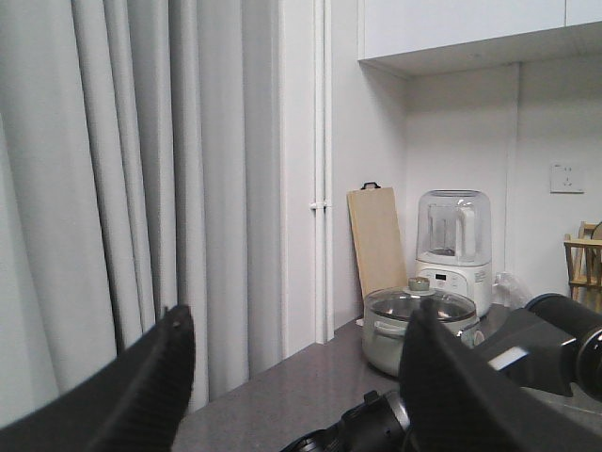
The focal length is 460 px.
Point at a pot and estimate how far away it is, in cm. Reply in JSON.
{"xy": [384, 346], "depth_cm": 98.0}
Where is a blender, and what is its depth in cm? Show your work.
Pixel: (455, 240)
Edge pixels: (416, 258), (491, 258)
Size in the image = 491 − 416 = 75 px
Physical size ≈ 21.4 cm
Distance = focal length × physical size ÷ size in the image = 460 × 21.4 ÷ 75 = 131.3 cm
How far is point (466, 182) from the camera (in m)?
1.51
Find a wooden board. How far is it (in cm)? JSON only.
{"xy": [375, 240], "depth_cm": 137.1}
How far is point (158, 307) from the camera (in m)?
0.83
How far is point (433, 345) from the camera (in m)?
0.09
